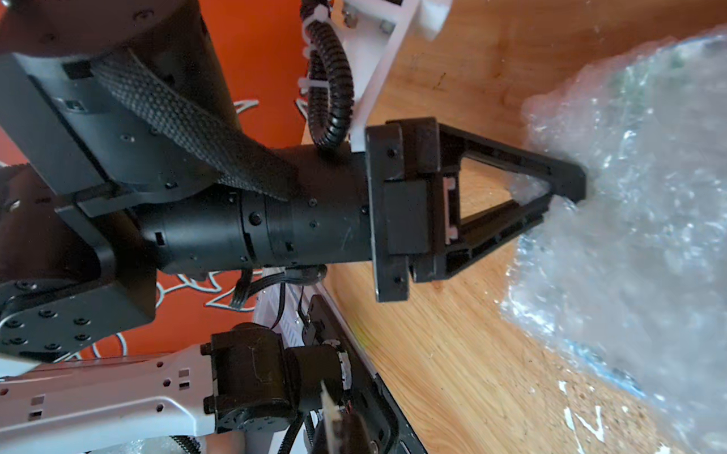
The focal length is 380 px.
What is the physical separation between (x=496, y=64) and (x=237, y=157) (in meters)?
0.231

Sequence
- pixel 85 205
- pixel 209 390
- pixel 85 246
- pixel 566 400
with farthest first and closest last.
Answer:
pixel 209 390 > pixel 566 400 > pixel 85 246 > pixel 85 205

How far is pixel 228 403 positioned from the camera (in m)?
0.335

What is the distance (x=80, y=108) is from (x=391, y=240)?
0.108 m

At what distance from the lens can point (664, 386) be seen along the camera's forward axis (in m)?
0.128

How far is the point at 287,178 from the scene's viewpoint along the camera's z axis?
0.146 m

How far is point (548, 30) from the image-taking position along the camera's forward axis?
25.2 cm

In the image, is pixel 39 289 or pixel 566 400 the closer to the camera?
pixel 39 289

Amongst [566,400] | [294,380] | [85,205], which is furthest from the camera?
[294,380]

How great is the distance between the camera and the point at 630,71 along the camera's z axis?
0.486 feet

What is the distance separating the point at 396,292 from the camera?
14.7 cm

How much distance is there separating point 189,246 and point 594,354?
0.169 metres

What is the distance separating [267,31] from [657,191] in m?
0.539

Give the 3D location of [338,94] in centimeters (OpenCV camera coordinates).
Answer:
(-1.0, -4.9, 15.0)

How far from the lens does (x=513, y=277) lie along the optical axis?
18.2 cm

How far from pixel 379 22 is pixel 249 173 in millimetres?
86

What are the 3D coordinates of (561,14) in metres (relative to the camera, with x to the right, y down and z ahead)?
(0.124, -0.125, 0.245)

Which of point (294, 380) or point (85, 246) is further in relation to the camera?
point (294, 380)

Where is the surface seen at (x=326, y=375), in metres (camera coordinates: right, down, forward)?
(-0.040, 0.144, 0.399)

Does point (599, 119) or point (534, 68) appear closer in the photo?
point (599, 119)

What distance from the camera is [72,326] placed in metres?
0.157

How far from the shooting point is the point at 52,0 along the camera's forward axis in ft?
0.389

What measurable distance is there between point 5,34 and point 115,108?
0.123 ft
